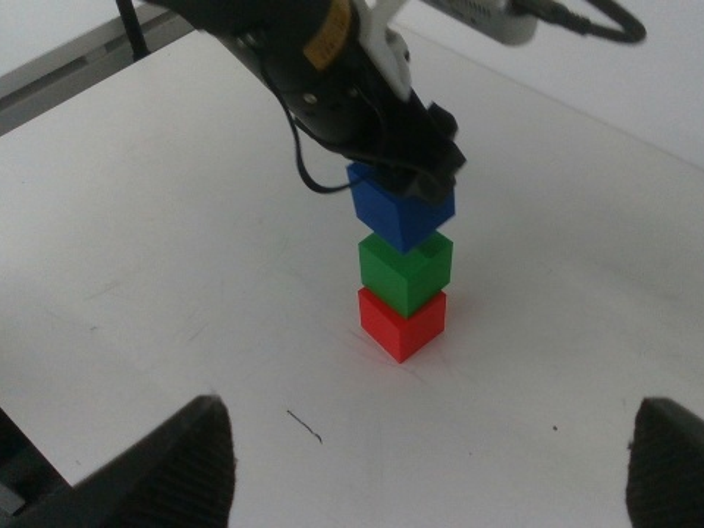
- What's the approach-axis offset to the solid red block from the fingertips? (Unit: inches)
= 14.1
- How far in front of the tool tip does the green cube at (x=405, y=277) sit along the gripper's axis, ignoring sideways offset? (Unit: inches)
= 12.9
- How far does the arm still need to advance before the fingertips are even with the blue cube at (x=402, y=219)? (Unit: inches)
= 11.8
